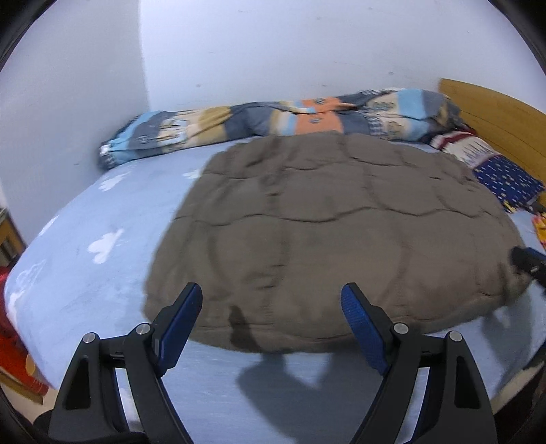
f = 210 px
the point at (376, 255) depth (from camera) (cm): 15
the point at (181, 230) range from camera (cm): 20
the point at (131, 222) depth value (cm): 36
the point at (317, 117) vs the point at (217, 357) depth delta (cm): 52
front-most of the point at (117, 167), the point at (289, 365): point at (289, 365)
